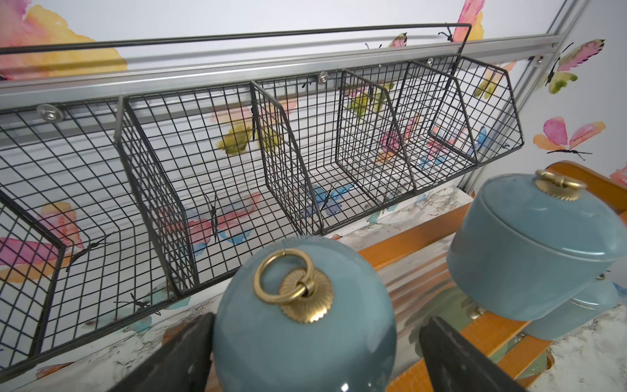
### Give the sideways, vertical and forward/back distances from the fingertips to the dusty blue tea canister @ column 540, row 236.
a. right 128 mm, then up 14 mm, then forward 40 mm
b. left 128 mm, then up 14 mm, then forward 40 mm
a

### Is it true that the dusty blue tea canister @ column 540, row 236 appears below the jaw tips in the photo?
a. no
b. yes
a

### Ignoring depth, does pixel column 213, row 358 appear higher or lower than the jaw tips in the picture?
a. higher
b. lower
b

